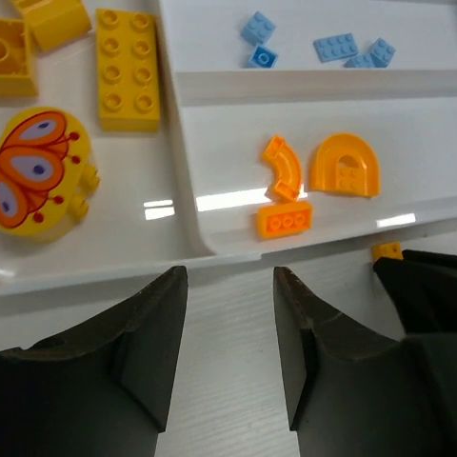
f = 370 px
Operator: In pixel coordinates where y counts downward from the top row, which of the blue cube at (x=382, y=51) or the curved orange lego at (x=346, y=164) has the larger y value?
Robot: the curved orange lego
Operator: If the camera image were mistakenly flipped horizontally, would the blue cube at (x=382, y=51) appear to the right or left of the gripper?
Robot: left
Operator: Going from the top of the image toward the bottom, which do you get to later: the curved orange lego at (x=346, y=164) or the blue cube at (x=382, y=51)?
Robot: the curved orange lego
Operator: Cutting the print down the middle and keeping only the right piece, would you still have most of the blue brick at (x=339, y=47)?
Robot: yes
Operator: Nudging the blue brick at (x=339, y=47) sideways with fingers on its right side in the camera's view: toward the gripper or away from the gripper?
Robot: toward the gripper
